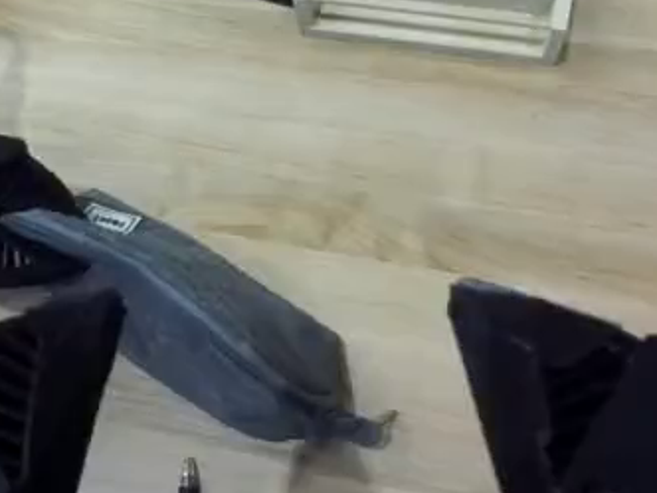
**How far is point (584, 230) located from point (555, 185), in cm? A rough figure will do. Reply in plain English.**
Point (584, 230) and point (555, 185) sit about 4 centimeters from each other.

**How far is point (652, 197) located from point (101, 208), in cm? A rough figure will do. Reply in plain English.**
Point (652, 197) and point (101, 208) sit about 35 centimeters from each other.

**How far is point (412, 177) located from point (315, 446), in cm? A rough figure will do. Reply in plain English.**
Point (412, 177) and point (315, 446) sit about 19 centimeters from each other.

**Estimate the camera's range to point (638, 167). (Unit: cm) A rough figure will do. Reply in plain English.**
Seen from the camera, point (638, 167) lies at a depth of 48 centimeters.

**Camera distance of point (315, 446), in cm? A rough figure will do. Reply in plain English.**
Point (315, 446) sits 44 centimeters from the camera.

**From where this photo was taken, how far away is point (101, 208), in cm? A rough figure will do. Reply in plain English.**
Relative to the camera, point (101, 208) sits at a depth of 46 centimeters.

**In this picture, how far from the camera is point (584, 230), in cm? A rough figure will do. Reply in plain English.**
The distance between the lens and point (584, 230) is 47 centimeters.

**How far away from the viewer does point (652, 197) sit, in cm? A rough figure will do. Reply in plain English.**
Seen from the camera, point (652, 197) lies at a depth of 47 centimeters.

